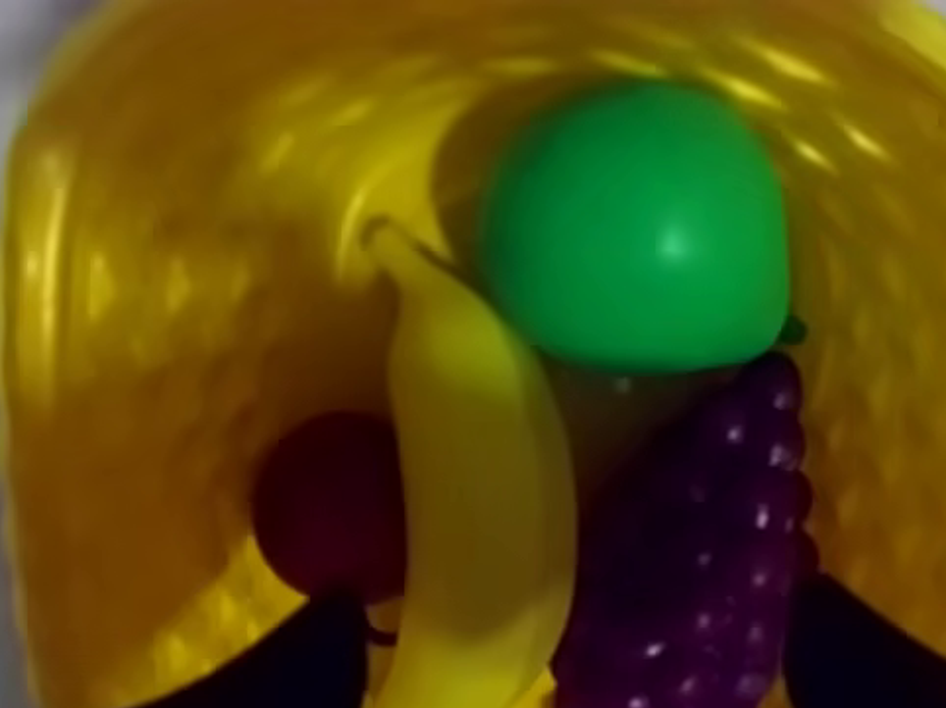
depth of the banana
In cm, please. -> 17.2 cm.
I'm wondering whether the green fruit at (636, 259) is less wide than 3 cm. (Y/N) -> N.
What's the as-the-crow-flies distance from the banana at (481, 434) to the green fruit at (636, 259) in cm? -> 5.4 cm.
